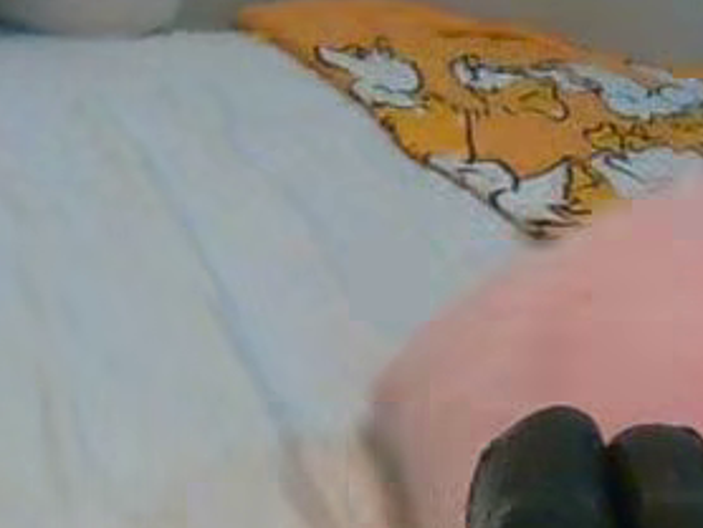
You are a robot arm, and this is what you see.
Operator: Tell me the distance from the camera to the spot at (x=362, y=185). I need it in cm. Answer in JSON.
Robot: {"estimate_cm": 83.0}
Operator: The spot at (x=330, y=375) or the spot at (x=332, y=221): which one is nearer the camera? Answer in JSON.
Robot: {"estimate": "spot at (x=330, y=375)"}
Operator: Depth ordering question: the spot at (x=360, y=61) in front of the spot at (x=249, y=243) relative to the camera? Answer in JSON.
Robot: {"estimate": false}
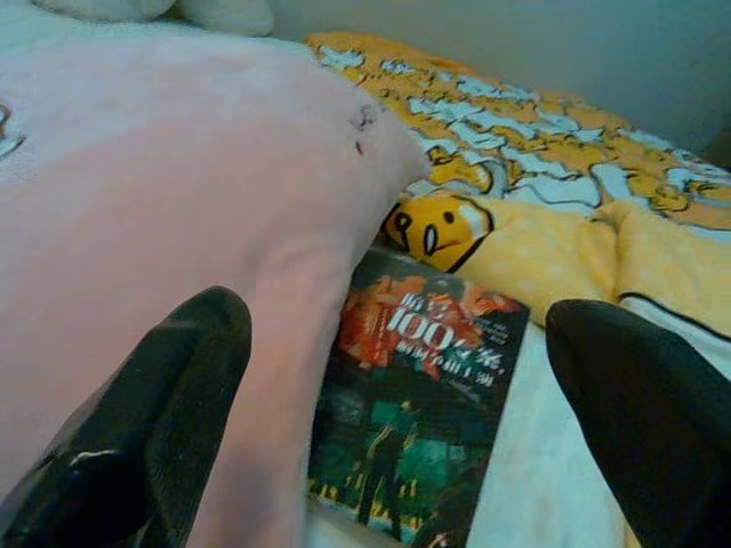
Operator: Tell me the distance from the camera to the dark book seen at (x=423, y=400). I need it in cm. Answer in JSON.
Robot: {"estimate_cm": 26.7}
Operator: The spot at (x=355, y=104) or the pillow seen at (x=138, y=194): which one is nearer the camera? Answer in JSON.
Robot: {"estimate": "pillow seen at (x=138, y=194)"}
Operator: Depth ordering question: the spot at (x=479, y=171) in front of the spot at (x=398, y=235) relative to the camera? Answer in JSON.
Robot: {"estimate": false}
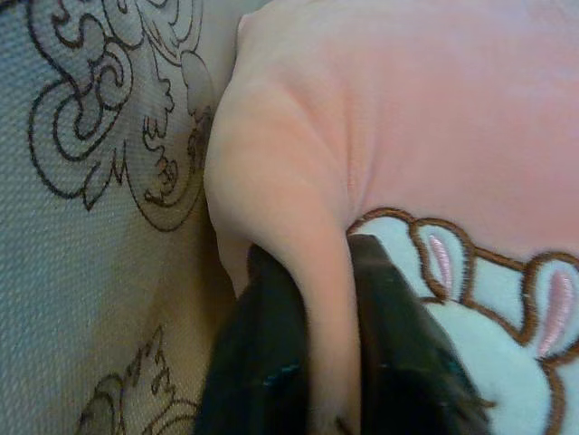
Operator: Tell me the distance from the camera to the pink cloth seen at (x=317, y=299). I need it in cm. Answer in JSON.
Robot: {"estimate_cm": 6.6}
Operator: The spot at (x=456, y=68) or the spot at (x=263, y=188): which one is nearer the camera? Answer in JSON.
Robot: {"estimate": "spot at (x=263, y=188)"}
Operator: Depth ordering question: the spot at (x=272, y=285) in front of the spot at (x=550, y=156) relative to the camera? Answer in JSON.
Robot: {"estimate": true}
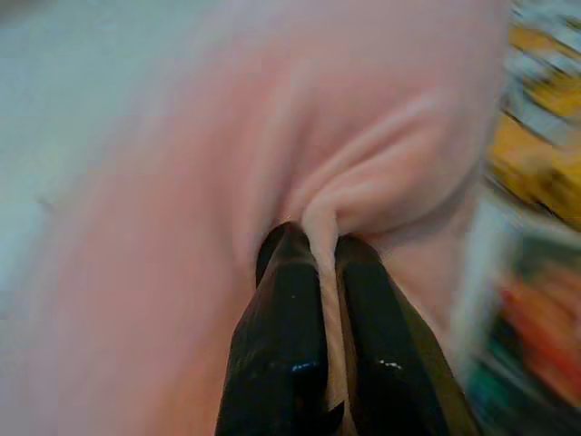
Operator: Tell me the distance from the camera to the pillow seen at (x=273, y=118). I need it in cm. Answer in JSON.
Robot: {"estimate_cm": 10.7}
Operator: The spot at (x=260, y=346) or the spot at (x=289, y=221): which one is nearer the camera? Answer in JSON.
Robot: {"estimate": "spot at (x=260, y=346)"}
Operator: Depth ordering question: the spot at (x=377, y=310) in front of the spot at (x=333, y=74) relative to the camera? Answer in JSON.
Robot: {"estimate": true}
